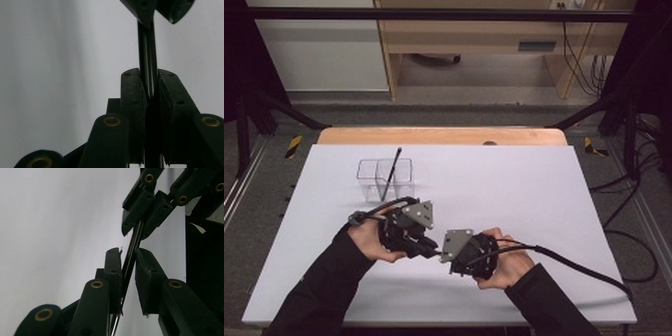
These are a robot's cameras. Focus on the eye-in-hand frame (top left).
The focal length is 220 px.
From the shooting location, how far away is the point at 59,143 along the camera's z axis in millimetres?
182

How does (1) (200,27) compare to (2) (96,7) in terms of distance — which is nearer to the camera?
(2) (96,7)

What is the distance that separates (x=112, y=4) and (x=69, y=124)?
12.2cm

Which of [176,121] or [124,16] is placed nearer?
[176,121]

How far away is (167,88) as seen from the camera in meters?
0.082

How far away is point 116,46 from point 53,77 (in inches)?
2.55

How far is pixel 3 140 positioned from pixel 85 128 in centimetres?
6.2

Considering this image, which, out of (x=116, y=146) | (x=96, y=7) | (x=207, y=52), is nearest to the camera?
(x=116, y=146)

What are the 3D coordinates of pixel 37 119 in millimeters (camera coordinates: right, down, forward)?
(-60, 28, 182)

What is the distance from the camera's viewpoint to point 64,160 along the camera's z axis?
61 millimetres

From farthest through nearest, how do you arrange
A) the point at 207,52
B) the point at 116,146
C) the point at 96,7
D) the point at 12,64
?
the point at 207,52 > the point at 96,7 > the point at 12,64 > the point at 116,146

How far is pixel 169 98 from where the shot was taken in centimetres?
7.7

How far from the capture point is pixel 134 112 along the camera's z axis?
0.245 feet

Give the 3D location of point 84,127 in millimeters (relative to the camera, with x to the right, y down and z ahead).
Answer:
(-23, 37, 189)

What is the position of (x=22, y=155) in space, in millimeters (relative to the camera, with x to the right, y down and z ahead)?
(-68, 55, 175)

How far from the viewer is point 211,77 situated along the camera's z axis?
0.746 feet

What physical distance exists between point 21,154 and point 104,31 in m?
0.126

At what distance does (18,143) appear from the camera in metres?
0.176

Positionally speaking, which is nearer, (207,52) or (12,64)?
(12,64)

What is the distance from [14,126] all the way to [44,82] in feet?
0.134

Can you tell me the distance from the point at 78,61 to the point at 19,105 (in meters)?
0.060

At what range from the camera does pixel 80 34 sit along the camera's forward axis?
20.2 centimetres

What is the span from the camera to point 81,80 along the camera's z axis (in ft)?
0.641
